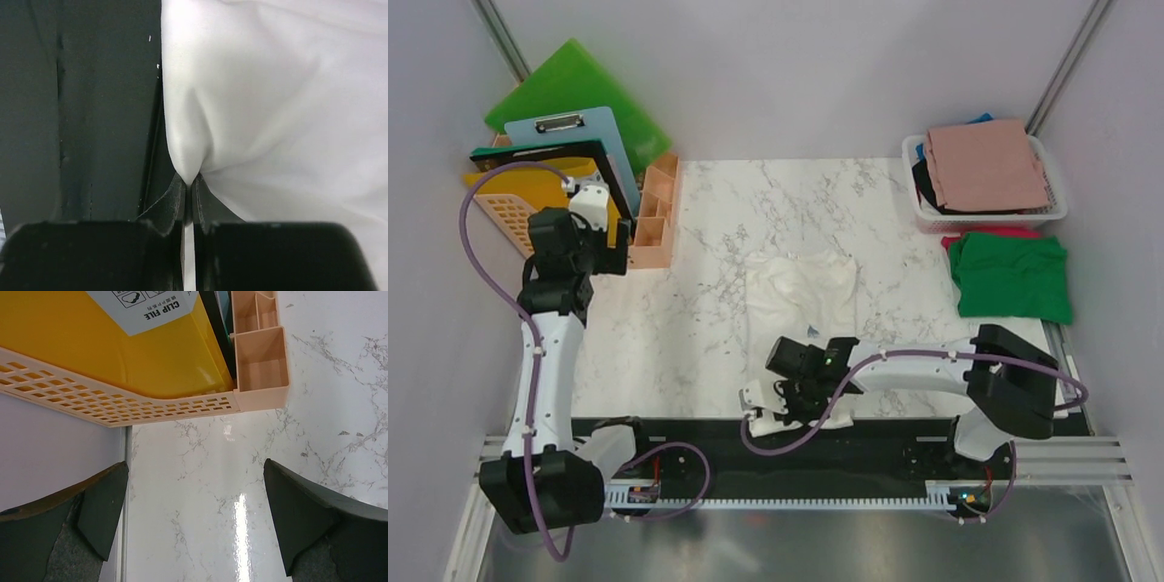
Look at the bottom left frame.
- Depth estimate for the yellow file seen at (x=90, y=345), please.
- I'd say 199 millimetres.
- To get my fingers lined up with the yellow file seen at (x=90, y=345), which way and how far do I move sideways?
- For the yellow file seen at (x=90, y=345): 88 millimetres to the left.
